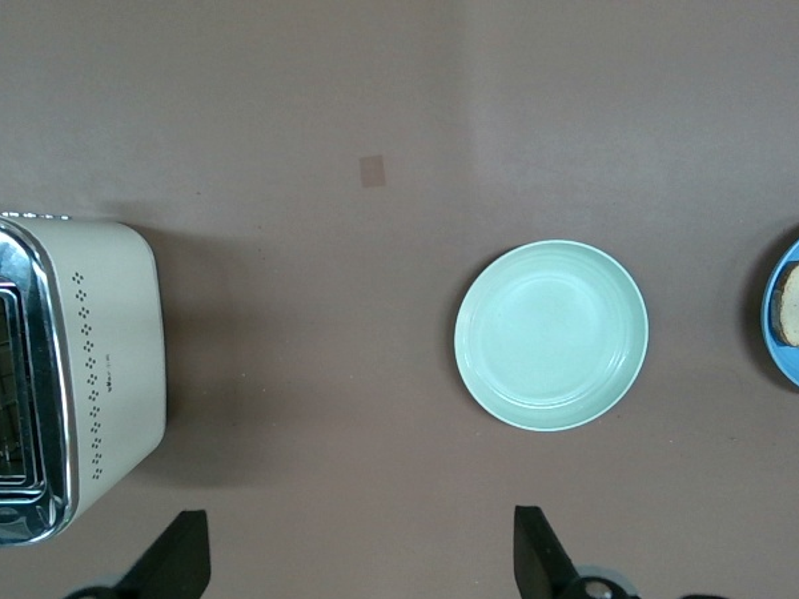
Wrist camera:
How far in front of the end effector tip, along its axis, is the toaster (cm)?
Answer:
20.8 centimeters
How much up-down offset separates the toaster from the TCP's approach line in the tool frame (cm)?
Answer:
2.9 centimeters up
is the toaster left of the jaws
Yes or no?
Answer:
yes
